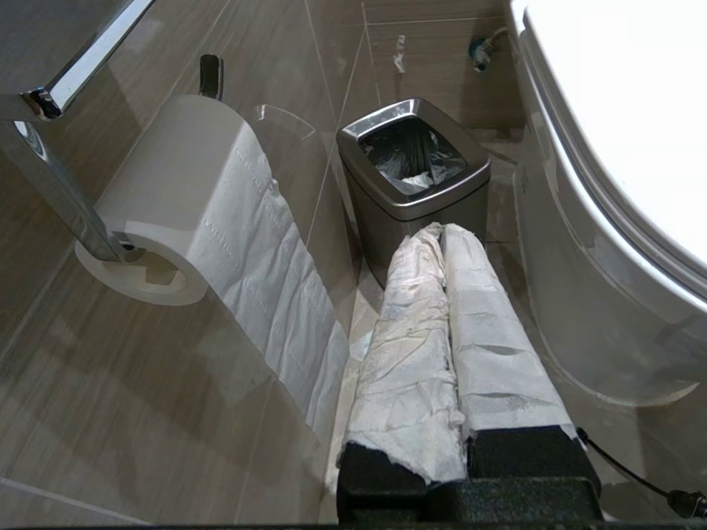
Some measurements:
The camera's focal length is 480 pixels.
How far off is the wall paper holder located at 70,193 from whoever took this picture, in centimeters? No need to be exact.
approx. 18 centimeters
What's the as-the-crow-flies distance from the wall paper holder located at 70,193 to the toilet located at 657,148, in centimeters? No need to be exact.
approx. 45 centimeters
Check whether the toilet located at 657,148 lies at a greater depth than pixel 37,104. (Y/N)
Y
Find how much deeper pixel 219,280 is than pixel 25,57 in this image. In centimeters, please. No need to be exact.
approx. 11 centimeters
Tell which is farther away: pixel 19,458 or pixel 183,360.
pixel 183,360
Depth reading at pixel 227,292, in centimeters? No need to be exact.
approx. 26 centimeters
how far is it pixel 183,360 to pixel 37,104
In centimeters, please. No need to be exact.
approx. 28 centimeters
